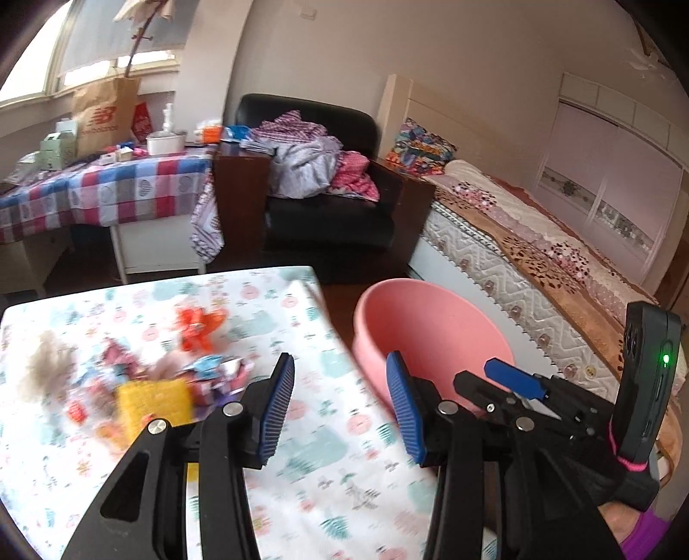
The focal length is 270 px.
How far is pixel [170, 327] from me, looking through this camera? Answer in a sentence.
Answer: The camera is 0.265 metres from pixel [170, 327].
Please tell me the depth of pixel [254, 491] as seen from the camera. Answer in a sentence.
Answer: Pixel [254, 491] sits about 0.161 metres away.
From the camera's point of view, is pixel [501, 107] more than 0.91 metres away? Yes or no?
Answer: yes
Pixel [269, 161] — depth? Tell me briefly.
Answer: About 0.770 metres.
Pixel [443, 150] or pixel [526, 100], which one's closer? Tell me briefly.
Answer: Going with pixel [443, 150].
